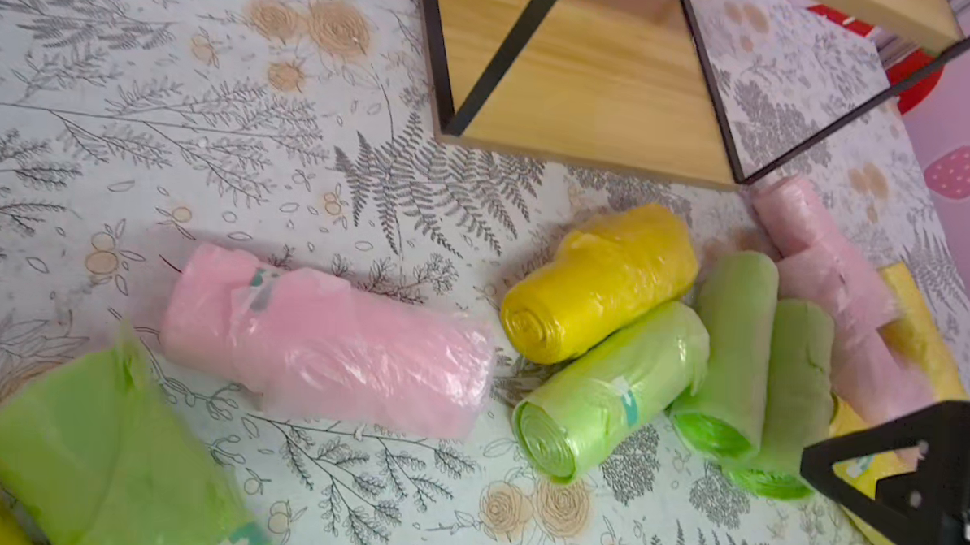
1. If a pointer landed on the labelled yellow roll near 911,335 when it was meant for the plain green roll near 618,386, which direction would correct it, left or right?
left
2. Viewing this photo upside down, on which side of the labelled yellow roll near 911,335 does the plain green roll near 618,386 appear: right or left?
right
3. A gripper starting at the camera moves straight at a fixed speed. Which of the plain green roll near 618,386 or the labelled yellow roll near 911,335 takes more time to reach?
the labelled yellow roll
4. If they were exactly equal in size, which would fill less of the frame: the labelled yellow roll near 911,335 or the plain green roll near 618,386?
the labelled yellow roll
